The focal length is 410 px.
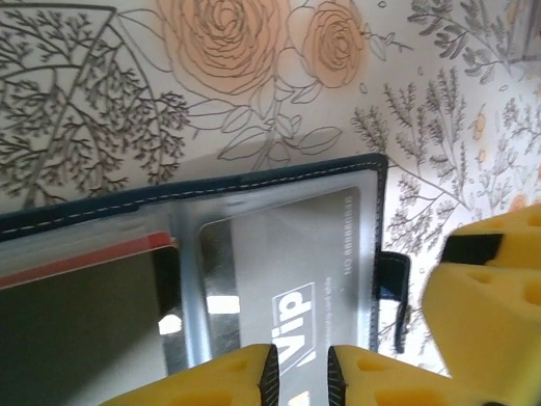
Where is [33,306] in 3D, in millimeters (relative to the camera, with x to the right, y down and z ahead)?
(-47, 21, 82)

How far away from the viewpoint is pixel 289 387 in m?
0.134

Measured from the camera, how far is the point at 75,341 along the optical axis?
0.088m

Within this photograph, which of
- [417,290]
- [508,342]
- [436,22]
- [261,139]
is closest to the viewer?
[508,342]

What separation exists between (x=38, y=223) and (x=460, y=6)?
183 mm

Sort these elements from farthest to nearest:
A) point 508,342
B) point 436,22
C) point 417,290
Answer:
point 417,290 > point 436,22 > point 508,342

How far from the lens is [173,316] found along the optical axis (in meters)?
0.101

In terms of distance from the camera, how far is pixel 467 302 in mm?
87

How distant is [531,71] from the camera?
0.787 ft

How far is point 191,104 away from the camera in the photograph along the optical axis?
10.5cm

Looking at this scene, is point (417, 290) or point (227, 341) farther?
point (417, 290)

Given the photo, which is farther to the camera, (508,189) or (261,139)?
(508,189)

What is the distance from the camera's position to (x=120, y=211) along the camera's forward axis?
0.310 ft

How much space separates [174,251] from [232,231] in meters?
0.017

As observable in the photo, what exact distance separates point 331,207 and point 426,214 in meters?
0.088

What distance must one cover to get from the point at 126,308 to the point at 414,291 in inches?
6.10

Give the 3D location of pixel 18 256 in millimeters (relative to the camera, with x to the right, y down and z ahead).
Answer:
(-50, 11, 82)

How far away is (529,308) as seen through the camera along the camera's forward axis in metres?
0.074

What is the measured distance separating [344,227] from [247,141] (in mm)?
42

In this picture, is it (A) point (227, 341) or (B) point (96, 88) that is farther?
(A) point (227, 341)

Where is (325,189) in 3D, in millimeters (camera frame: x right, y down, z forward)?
(17, -4, 124)

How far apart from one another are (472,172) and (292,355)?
15.3 cm

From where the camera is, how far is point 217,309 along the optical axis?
0.355ft
